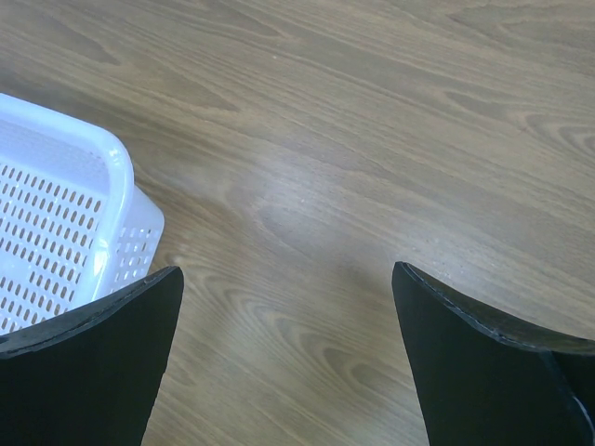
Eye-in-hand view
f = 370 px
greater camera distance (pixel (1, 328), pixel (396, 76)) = pixel (1, 328)
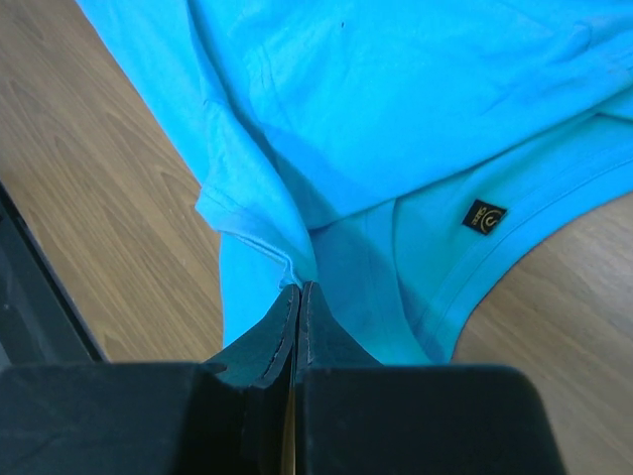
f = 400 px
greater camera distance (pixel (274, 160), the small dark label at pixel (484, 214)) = pixel (274, 160)
